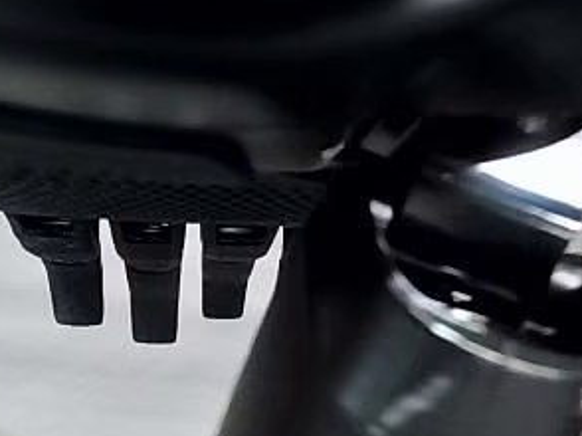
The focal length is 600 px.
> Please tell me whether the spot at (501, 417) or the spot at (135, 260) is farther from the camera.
the spot at (135, 260)
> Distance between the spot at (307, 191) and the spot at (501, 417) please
35 mm
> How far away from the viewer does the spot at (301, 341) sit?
75 mm
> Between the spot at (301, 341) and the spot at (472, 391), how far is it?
21 mm
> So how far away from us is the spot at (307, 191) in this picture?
78 mm
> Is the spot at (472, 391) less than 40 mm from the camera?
no
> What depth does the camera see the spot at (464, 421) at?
66 mm
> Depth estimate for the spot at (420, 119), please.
68 mm
